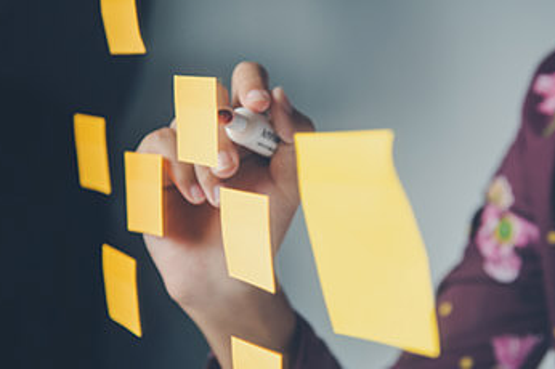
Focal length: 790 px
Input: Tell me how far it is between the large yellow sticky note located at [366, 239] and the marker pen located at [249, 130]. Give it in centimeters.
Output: Close to 11.2 cm.
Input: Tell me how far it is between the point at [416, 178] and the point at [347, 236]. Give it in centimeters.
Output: Close to 6.6 cm.
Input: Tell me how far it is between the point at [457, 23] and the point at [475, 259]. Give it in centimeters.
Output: Close to 12.0 cm.
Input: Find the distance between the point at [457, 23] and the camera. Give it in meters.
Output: Its depth is about 0.386 m.
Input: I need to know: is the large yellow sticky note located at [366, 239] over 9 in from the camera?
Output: Yes.
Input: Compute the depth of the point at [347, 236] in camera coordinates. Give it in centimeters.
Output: Close to 45.9 cm.
